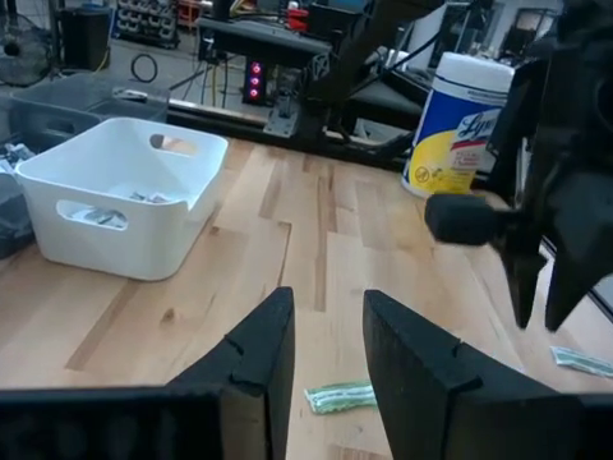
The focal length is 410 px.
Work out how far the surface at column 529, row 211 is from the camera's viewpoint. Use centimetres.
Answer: 29.3 cm
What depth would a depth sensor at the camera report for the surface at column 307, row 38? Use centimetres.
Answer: 98.3 cm
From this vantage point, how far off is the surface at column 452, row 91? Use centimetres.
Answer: 58.1 cm
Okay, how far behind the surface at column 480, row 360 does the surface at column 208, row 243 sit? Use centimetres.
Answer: 35.8 cm
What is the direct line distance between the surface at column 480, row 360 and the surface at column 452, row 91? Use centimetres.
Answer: 58.2 cm
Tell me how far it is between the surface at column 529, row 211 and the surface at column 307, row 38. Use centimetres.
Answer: 83.3 cm
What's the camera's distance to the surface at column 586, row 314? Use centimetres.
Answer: 45.2 cm
